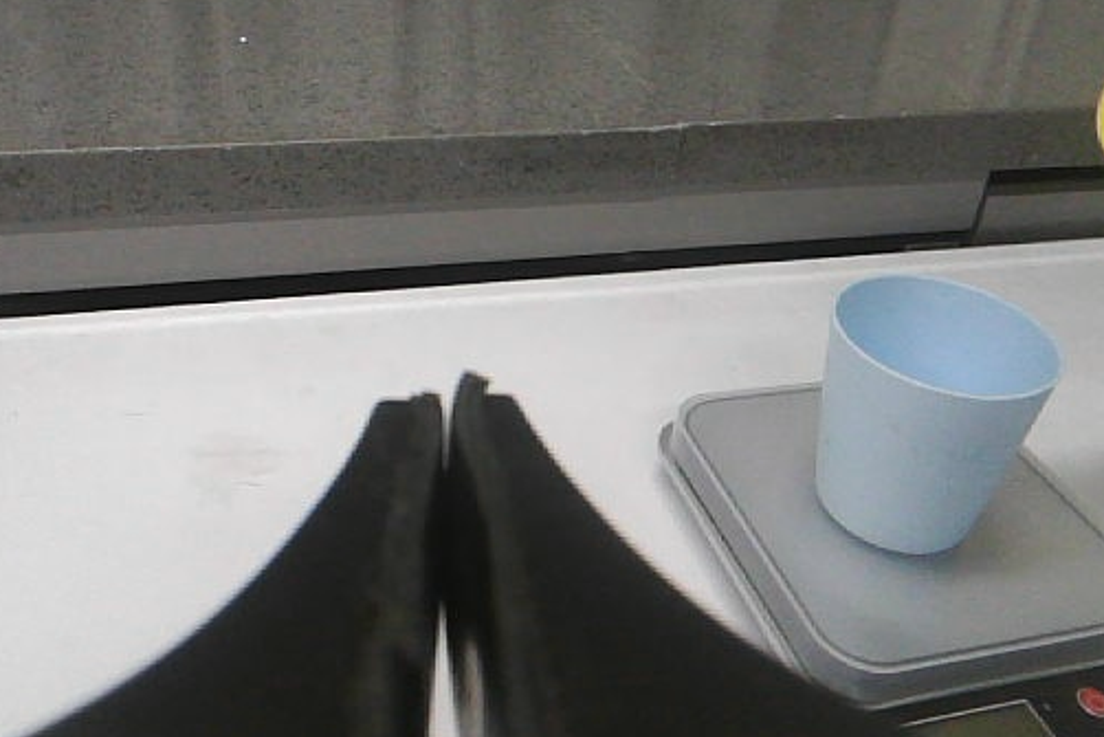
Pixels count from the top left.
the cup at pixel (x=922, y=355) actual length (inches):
3.9
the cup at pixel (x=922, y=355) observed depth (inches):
16.0
